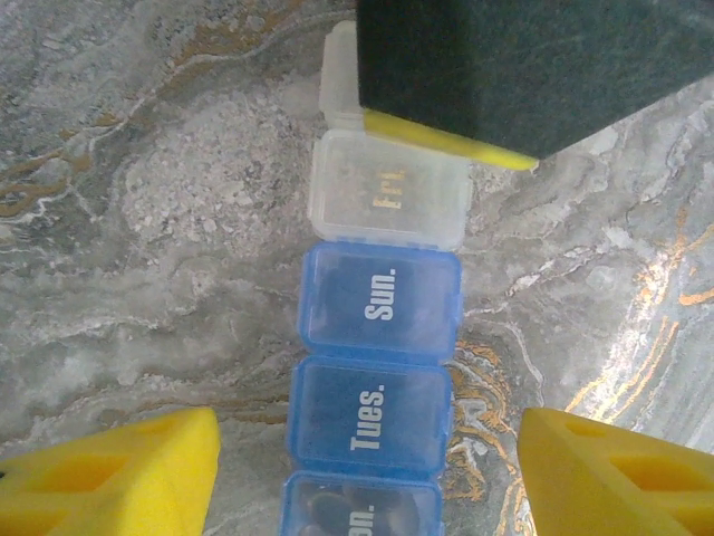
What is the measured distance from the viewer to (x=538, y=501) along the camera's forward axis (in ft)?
0.275

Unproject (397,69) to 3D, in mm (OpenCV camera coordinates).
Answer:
(5, -29, 63)

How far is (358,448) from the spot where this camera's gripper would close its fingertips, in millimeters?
18

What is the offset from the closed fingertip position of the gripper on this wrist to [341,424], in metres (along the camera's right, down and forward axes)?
(-0.006, 0.004, 0.016)

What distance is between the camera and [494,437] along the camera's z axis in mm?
130

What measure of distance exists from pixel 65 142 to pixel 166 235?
1.70 inches

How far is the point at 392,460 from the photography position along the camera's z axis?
108 mm

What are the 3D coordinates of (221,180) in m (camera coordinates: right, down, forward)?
(-0.043, -0.027, 0.133)

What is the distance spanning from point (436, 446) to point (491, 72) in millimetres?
85

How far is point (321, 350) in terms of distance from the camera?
4.31 inches

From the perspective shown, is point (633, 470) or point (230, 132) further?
point (230, 132)

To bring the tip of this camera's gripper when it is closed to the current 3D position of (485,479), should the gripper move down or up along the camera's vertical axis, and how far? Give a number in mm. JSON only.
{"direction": "down", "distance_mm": 28}

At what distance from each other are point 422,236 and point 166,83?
94 millimetres

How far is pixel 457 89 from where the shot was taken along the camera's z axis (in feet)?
0.217

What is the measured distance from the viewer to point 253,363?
130mm

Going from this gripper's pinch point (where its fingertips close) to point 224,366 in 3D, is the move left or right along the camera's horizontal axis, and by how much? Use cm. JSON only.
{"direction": "left", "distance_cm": 4.2}

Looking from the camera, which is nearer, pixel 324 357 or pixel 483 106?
pixel 483 106

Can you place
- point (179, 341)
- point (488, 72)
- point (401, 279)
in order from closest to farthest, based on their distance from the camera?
1. point (488, 72)
2. point (401, 279)
3. point (179, 341)

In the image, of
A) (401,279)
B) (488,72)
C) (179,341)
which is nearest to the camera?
(488,72)

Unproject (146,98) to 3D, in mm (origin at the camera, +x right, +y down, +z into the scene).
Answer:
(-67, -53, 134)

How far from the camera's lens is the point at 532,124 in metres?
0.072

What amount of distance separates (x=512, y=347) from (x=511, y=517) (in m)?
0.050

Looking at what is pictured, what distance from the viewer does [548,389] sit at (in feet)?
0.428

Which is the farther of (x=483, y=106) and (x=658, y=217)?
(x=658, y=217)

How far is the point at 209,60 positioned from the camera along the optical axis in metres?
0.135
